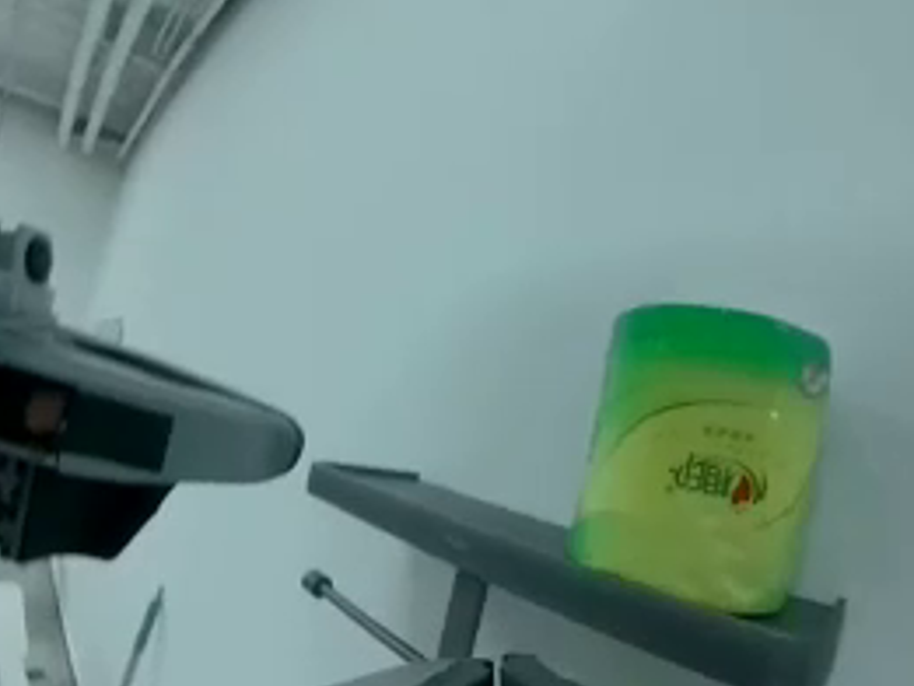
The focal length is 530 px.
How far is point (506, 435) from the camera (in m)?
0.33
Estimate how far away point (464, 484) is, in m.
0.35
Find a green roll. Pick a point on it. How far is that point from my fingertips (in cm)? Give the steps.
Where the fingertips would meet: pixel (471, 651), depth ≈ 10.7 cm
Green roll: pixel (712, 397), depth ≈ 16.7 cm
Ahead = object depth - fingertip depth = 16.7 - 10.7 = 6.0 cm
Right of the fingertips ≈ 7.5 cm
Down from the fingertips ≈ -5.5 cm
Straight-line distance = √(ahead² + right² + down²) = √(6.0² + 7.5² + (-5.5)²) = 11.1 cm
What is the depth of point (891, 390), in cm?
19.4
